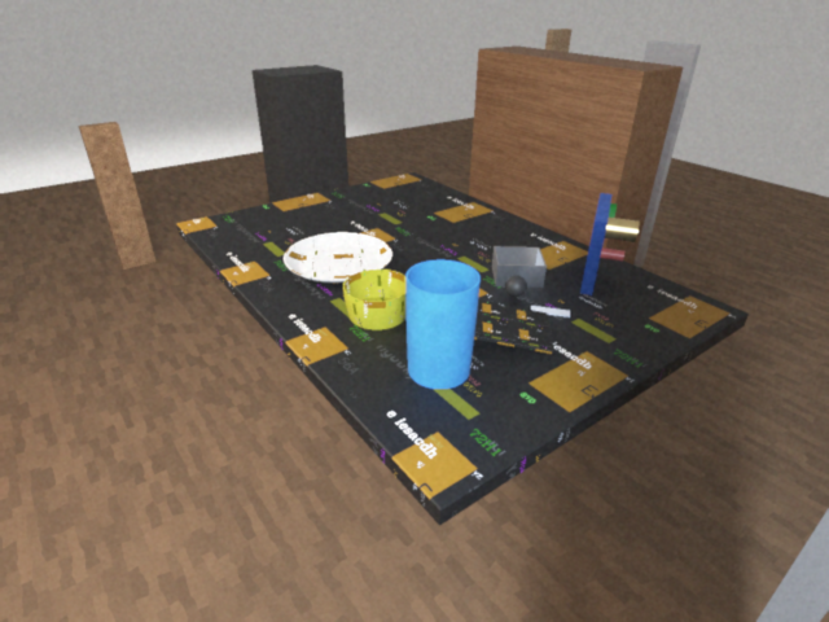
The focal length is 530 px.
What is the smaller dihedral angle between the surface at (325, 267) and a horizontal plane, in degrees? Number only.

0

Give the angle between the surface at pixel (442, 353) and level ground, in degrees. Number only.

88

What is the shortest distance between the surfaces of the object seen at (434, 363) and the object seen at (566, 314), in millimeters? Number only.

189

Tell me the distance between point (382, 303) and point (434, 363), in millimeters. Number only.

166

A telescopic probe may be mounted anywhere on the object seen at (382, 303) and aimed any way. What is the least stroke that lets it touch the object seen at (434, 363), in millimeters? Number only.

79

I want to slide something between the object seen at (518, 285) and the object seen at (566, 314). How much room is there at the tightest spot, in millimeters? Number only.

30

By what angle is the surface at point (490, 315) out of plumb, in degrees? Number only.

81

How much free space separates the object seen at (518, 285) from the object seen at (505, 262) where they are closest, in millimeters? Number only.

14

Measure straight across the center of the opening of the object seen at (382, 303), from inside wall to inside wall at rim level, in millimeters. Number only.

110

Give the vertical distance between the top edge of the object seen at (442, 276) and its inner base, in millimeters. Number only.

150

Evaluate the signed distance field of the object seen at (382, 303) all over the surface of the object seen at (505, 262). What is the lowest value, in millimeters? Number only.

185

